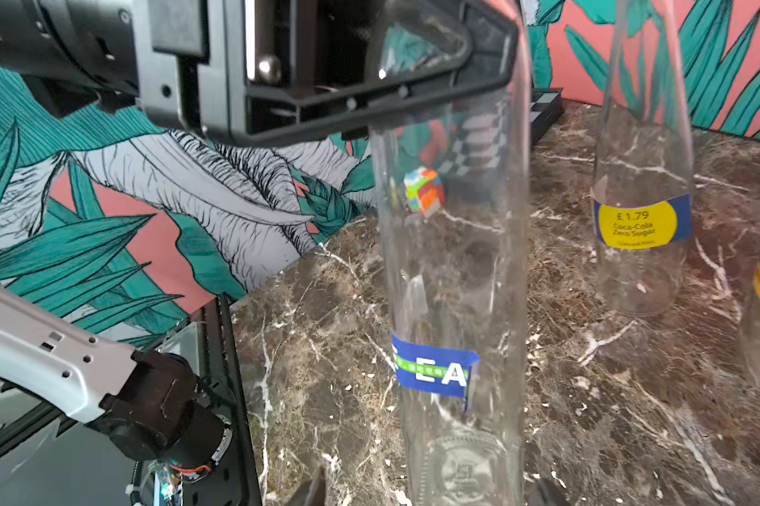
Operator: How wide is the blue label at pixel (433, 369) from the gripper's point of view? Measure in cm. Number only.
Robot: 1.8
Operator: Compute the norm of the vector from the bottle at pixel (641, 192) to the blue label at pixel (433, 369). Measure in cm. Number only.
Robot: 23.3
